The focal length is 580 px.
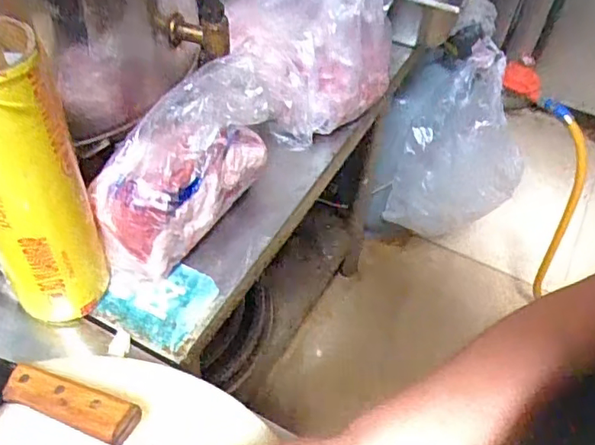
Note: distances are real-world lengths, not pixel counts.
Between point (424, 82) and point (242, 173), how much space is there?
0.652m

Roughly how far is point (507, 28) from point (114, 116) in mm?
950

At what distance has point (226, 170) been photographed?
59.1cm

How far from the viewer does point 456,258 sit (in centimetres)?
156.8

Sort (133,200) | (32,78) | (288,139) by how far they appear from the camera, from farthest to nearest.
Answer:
1. (288,139)
2. (133,200)
3. (32,78)

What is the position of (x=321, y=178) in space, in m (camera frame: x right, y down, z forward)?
(0.030, -0.055, 0.729)

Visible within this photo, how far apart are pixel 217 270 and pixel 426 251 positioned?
100.5cm

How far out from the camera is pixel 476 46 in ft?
3.760

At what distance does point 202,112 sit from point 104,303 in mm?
212

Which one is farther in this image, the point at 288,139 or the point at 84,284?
the point at 288,139

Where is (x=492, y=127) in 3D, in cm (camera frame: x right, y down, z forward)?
(39.1, -19.0, 116.4)

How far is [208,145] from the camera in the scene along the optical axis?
563 millimetres

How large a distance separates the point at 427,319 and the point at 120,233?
1214mm

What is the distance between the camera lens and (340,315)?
5.086 ft

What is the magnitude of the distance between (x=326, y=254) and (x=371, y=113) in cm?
70.8

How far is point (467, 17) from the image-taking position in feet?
3.308

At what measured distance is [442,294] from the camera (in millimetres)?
1580

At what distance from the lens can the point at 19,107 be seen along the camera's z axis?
0.378 metres

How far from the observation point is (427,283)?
1.566m

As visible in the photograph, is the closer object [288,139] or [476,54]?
[288,139]

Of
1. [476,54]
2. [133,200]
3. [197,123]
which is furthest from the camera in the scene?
[476,54]

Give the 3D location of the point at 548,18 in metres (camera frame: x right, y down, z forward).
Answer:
(0.609, -0.494, 1.406)
